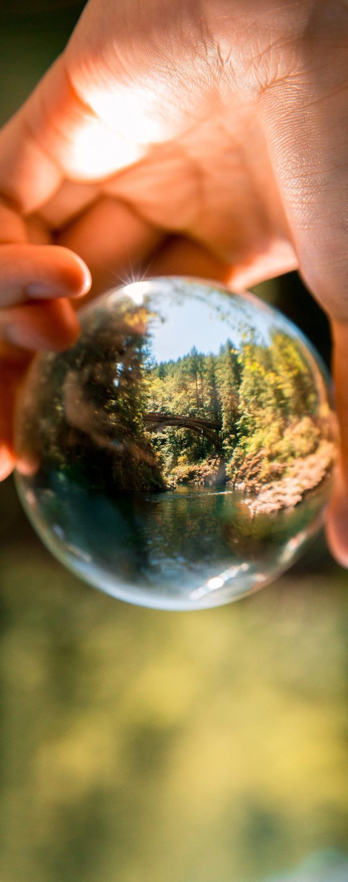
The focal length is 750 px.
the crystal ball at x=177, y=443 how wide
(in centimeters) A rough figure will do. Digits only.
8
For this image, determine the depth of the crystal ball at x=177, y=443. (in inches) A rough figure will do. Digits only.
7
